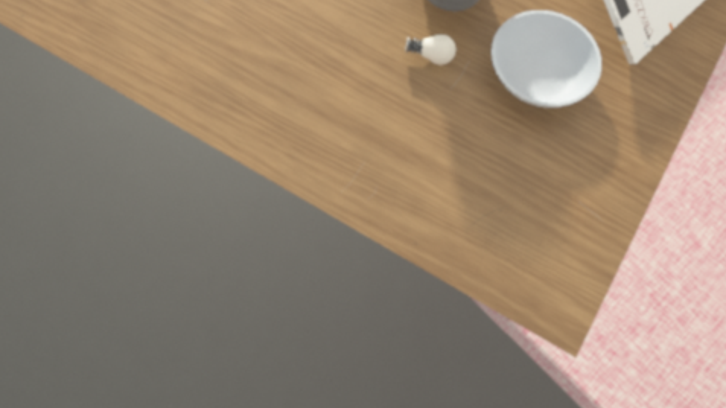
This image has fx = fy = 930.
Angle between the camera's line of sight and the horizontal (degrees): 67
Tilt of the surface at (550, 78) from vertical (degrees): 90
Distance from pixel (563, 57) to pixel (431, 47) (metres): 0.122
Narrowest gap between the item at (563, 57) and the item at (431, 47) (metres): 0.032
